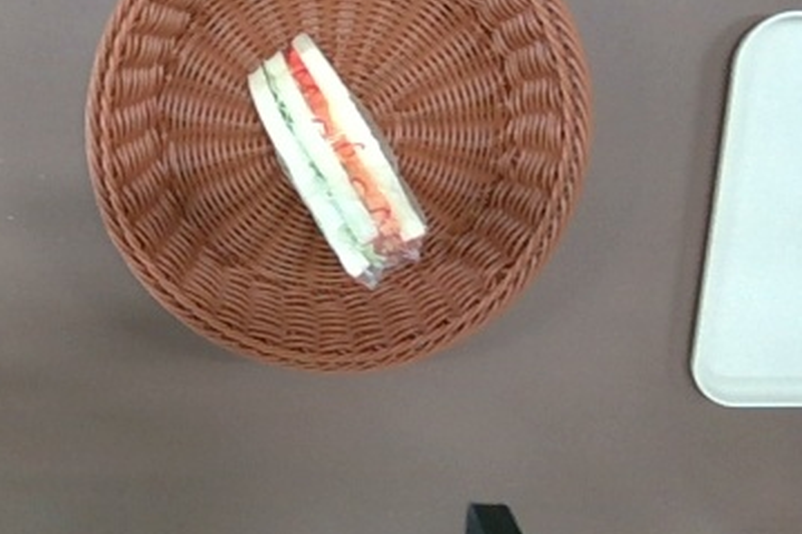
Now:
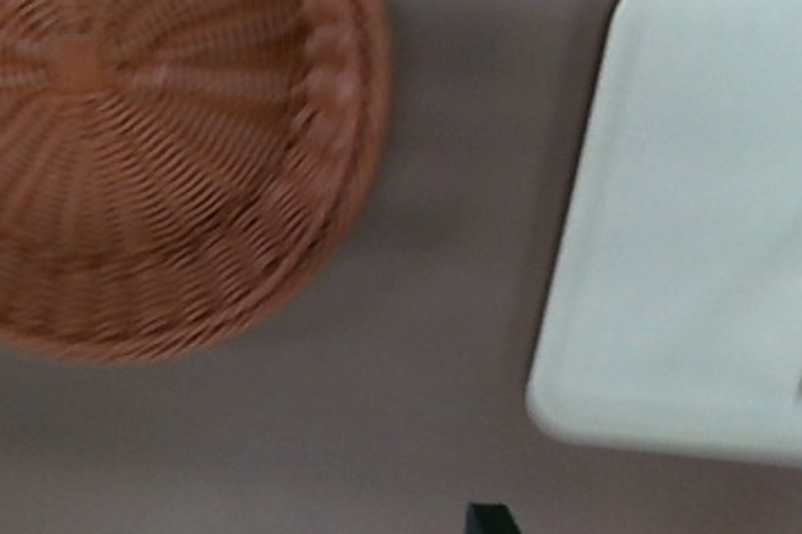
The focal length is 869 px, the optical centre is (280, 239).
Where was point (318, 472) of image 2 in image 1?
[516, 471]
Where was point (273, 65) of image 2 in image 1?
[482, 119]
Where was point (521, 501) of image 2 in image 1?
[690, 478]
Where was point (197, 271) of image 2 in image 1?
[428, 290]
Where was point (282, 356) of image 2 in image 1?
[485, 366]
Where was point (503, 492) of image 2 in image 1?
[675, 472]
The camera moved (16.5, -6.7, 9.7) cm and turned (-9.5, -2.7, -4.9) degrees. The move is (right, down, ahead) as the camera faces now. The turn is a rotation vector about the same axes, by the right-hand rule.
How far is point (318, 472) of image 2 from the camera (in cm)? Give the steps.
Match in image 1: (516, 471)
Lens distortion: small
Without the rotation = (516, 471) rotated by (9.5, 2.7, 4.9) degrees = (538, 345)
Parallax in x = 538 − 318 = 220 px
Pixels from centre = 538 − 280 = 258 px
Depth = (focal length × move right − pixels from centre × move ahead) / parallax = (869 × 16.5 − 258 × 9.7) / 220 = (14338.5 − 2502.6) / 220 = 11835.9 / 220 = 53.8 cm
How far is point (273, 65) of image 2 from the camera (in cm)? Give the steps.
Match in image 1: (482, 119)
Lens distortion: small
Without the rotation = (482, 119) rotated by (9.5, 2.7, 4.9) degrees = (550, -14)
Parallax in x = 550 − 273 = 277 px
Pixels from centre = 550 − 280 = 270 px
Depth = (focal length × move right − pixels from centre × move ahead) / parallax = (869 × 16.5 − 270 × 9.7) / 277 = (14338.5 − 2619) / 277 = 11719.5 / 277 = 42.3 cm
